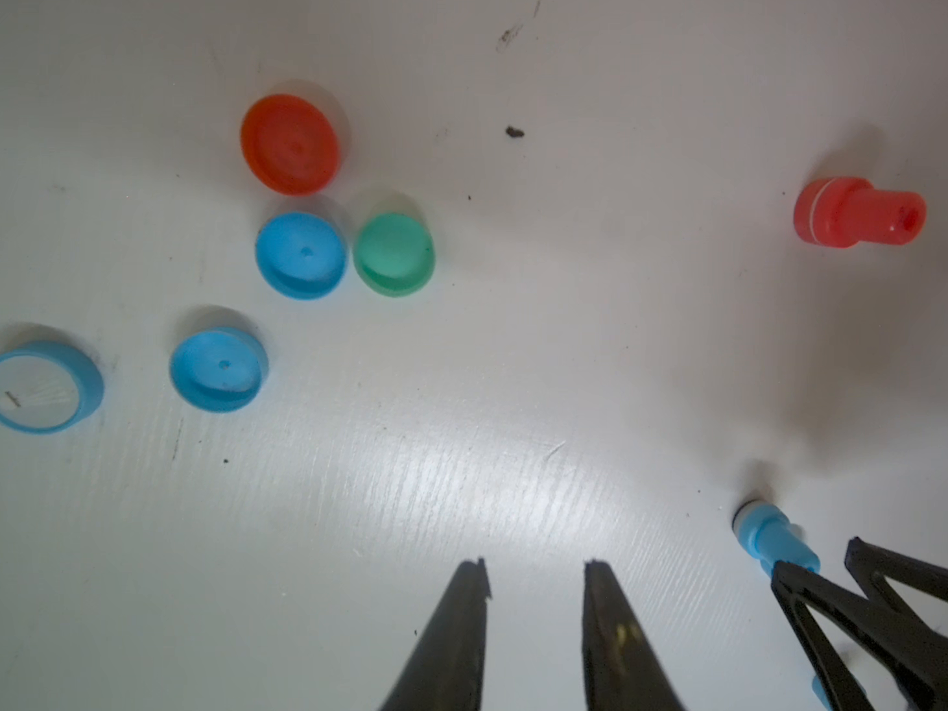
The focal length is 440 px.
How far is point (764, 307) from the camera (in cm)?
19.5
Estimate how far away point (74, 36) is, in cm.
11.8
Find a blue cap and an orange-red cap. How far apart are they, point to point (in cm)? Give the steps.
Blue cap: at (219, 362), depth ≈ 14.5 cm
Orange-red cap: at (288, 135), depth ≈ 13.3 cm
Offset in the image plane ≈ 7.2 cm
Depth offset = 14.5 - 13.3 = 1.2 cm
Distance = √(offset in the image plane² + depth offset²) = √(7.2² + 1.2²) = 7.3 cm
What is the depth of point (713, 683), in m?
0.255
